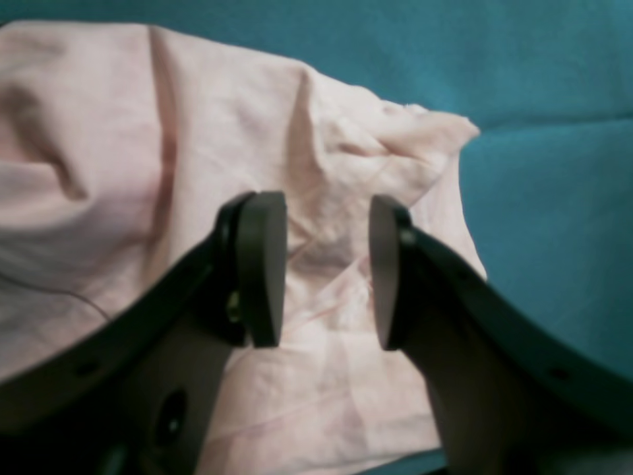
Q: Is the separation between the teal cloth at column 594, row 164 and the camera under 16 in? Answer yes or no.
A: Yes.
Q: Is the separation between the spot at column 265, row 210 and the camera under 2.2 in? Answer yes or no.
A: No.
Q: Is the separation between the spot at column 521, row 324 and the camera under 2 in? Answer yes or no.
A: No.
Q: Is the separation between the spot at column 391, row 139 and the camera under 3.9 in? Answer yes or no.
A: No.
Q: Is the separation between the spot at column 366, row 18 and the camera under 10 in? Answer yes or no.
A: Yes.
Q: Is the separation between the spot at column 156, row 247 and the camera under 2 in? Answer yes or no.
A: No.
